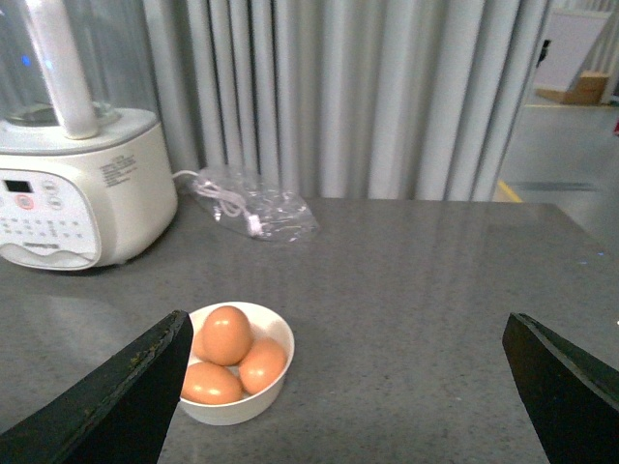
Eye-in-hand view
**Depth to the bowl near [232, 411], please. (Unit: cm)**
30.0 centimeters

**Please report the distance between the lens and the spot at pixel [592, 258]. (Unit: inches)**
21.9 inches

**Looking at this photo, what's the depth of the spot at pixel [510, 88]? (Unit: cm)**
61.3 centimeters

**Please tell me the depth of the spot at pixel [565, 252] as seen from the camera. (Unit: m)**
0.568 meters

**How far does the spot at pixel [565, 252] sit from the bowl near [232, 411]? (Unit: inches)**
20.8 inches

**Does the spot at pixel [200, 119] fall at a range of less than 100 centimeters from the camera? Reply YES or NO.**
YES

